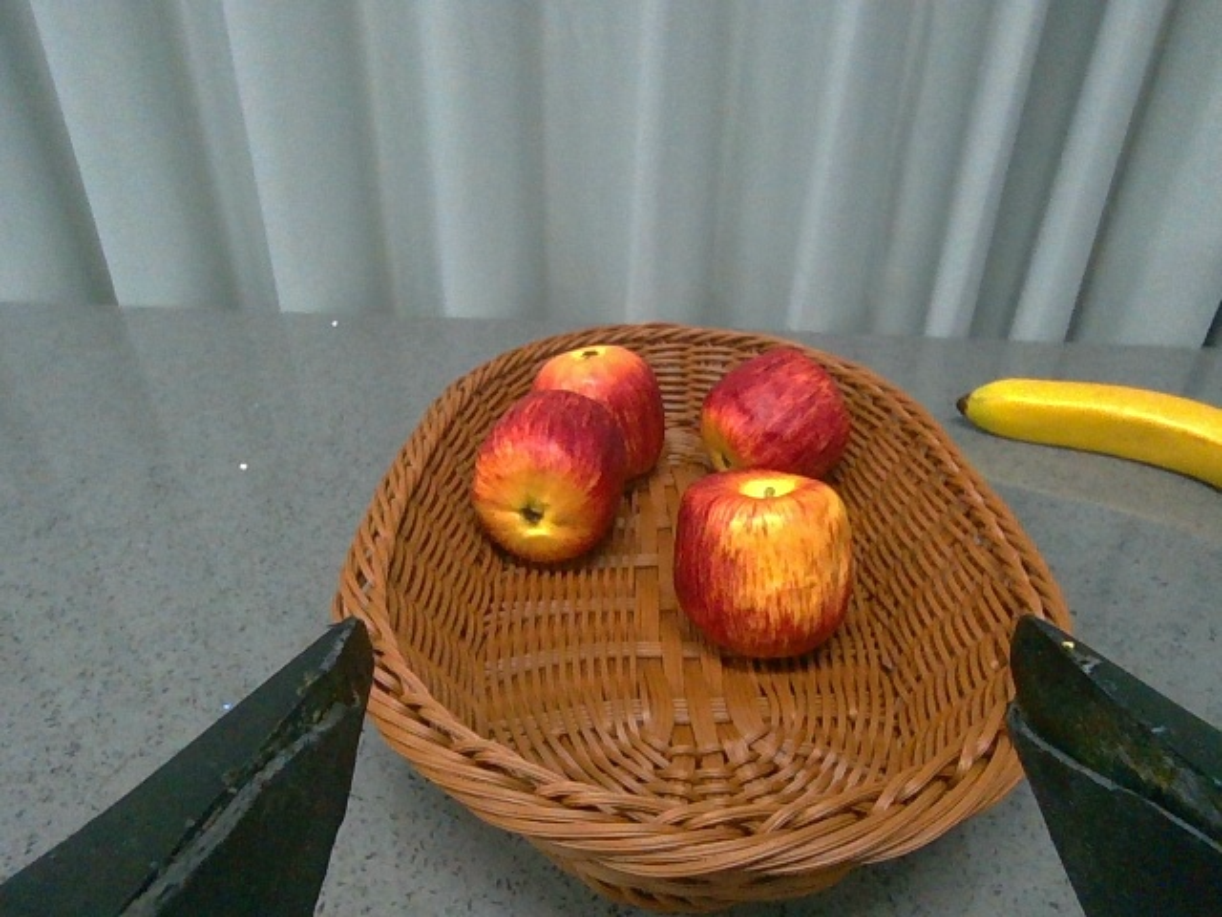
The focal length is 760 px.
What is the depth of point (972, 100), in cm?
57.8
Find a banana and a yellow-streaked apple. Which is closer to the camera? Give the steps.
Banana: at (1169, 430), depth ≈ 44.1 cm
Yellow-streaked apple: at (548, 459), depth ≈ 31.0 cm
Comparison: 31.0 < 44.1
Answer: yellow-streaked apple
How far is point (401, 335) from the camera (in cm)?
63.1
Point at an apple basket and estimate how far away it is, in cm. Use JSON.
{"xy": [694, 778], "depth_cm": 24.7}
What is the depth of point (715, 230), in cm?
65.6
